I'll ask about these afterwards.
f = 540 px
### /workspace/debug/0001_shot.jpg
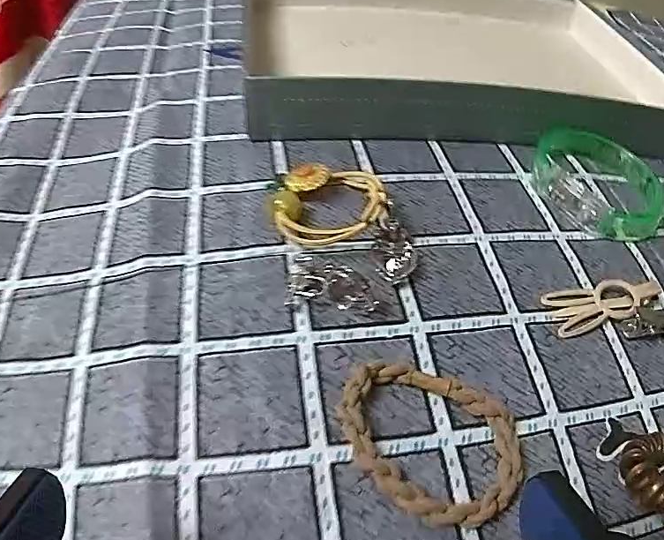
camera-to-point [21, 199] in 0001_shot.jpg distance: 229 mm
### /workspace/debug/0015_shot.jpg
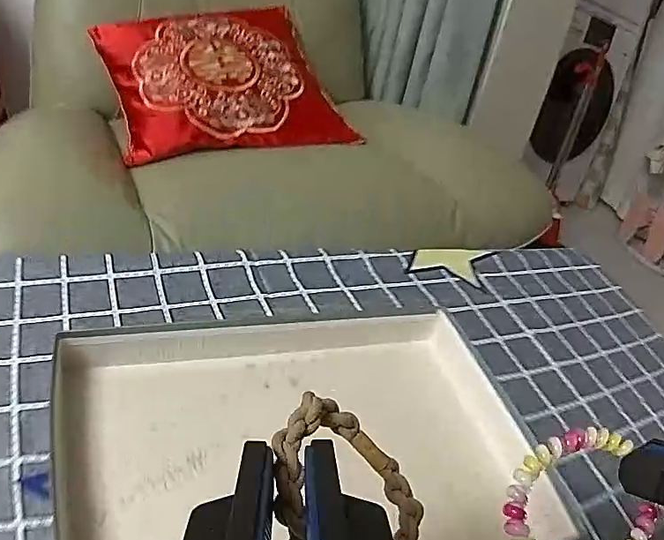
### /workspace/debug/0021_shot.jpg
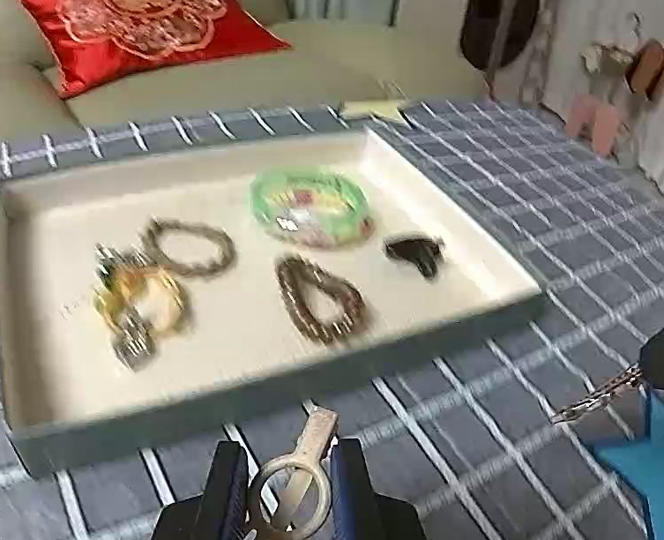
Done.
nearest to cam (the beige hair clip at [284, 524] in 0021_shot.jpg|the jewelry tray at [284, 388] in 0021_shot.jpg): the beige hair clip
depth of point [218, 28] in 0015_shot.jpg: 959 mm
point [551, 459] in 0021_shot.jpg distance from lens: 248 mm
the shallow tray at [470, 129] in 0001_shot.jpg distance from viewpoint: 269 mm
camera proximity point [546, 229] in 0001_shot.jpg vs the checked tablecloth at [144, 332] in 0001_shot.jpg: the checked tablecloth at [144, 332] in 0001_shot.jpg
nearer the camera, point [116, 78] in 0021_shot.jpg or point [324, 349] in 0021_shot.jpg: point [324, 349] in 0021_shot.jpg
